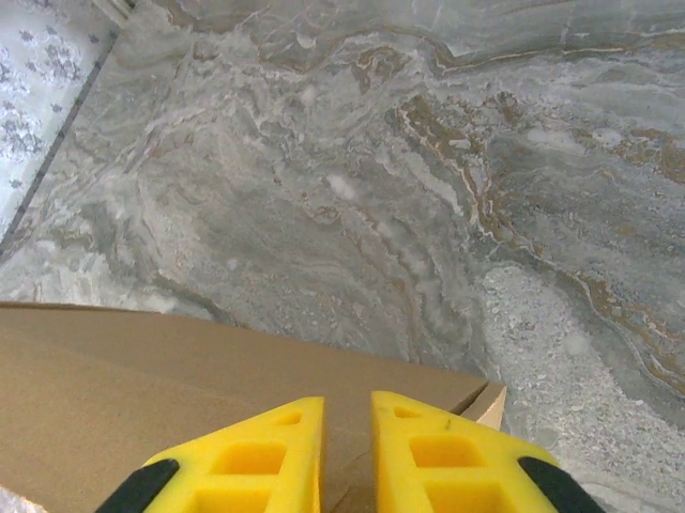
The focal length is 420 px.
Need the farther of pixel (250, 31) and pixel (656, 371) from the camera. Tell me briefly. -> Looks like pixel (250, 31).
What's the depth of pixel (514, 238) in this frame? Tell me briefly. -> I'd say 27.0 cm.
What's the range from the camera to pixel (410, 167)? Tell me briefly. -> That's 31.9 cm.
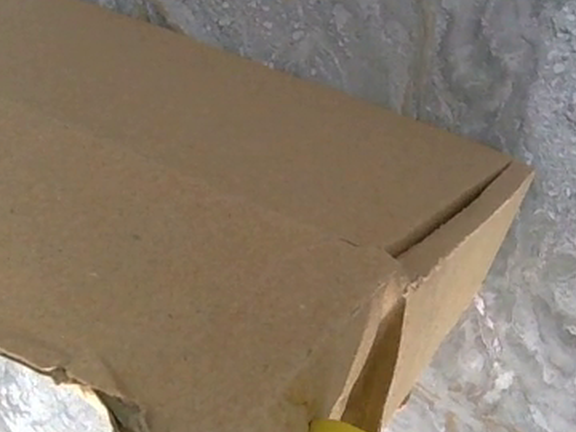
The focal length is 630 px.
Need the farther of pixel (436, 117) and pixel (208, 396) from the camera. Tell me briefly. -> Looks like pixel (436, 117).
What's the depth of pixel (509, 344) in this frame? Tell me briefly. -> I'd say 24.9 cm.
What's the range from the camera to pixel (324, 45)? Tell me briefly. -> That's 27.5 cm.
